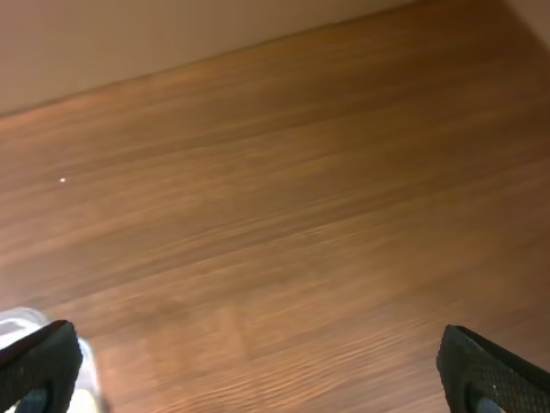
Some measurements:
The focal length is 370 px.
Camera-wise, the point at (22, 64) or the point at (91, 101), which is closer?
point at (22, 64)
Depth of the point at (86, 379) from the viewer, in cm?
30.8
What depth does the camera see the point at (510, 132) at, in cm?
43.7
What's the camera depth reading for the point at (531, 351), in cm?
34.3
